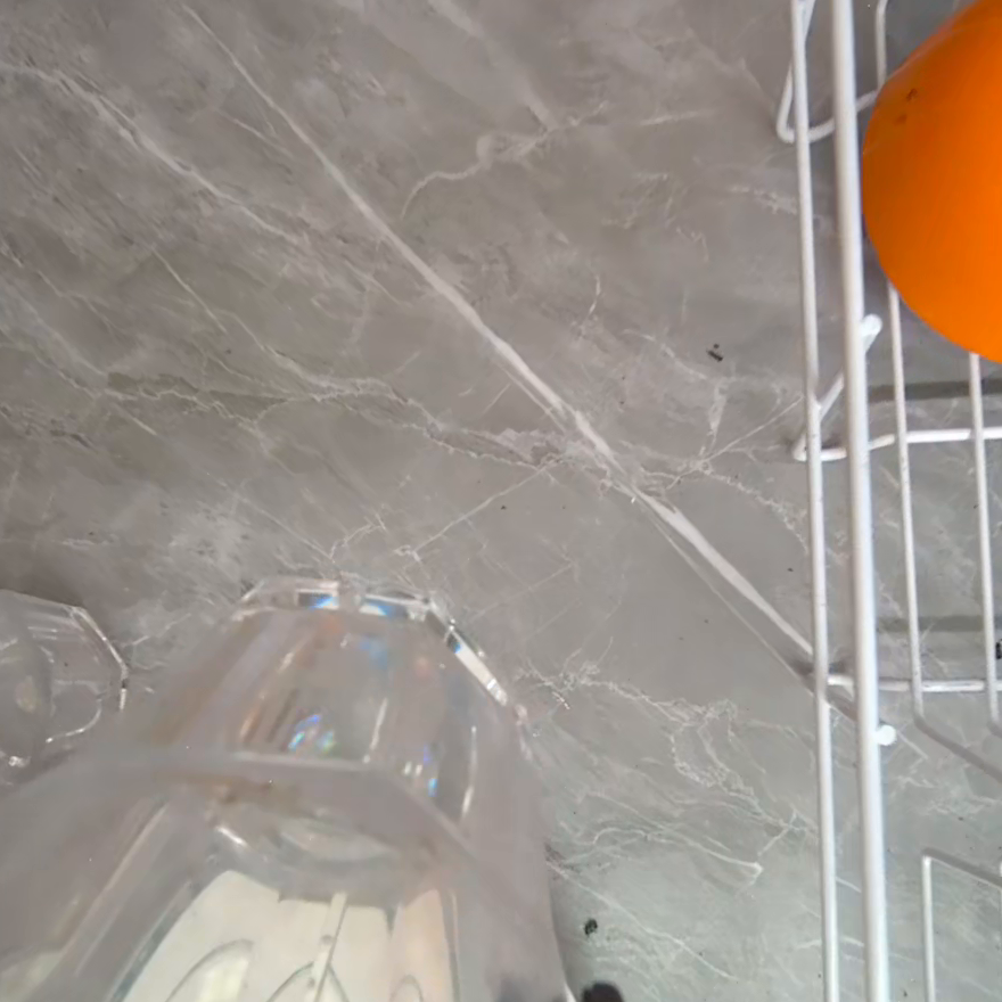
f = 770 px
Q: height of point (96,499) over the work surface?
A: 0.0cm
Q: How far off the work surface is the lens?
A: 27.4cm
